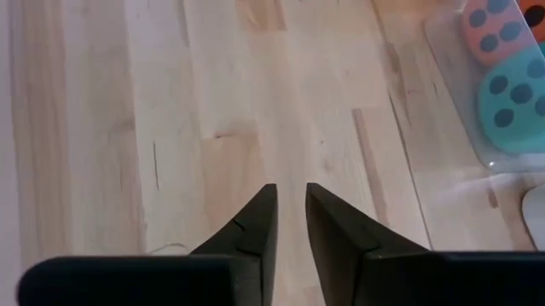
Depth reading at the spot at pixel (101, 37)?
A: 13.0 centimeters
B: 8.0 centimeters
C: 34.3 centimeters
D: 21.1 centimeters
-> D: 21.1 centimeters
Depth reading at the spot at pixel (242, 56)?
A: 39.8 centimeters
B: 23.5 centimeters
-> B: 23.5 centimeters
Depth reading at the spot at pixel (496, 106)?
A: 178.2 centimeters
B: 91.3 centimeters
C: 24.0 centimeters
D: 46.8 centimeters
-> C: 24.0 centimeters
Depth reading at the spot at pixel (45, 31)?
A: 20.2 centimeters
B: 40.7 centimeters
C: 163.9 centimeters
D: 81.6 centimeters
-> A: 20.2 centimeters
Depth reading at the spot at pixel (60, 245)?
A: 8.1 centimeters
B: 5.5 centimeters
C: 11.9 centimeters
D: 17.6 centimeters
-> D: 17.6 centimeters
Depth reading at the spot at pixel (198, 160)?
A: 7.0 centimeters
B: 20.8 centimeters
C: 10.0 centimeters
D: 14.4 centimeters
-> B: 20.8 centimeters
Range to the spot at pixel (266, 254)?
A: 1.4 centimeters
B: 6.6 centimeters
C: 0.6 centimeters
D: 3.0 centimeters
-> B: 6.6 centimeters
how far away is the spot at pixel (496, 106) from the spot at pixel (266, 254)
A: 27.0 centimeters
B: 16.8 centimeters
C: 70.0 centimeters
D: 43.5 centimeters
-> A: 27.0 centimeters
